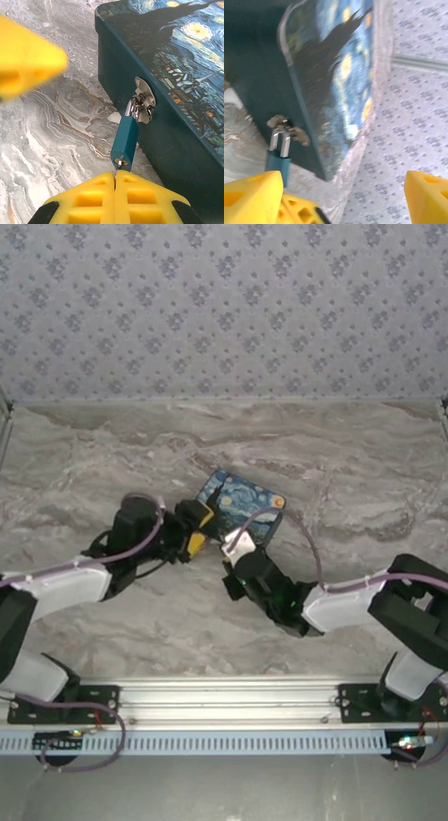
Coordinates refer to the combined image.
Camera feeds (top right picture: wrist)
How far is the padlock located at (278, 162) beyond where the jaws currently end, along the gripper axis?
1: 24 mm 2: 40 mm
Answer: 2
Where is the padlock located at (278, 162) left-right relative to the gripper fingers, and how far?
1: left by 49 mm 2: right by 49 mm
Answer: 1
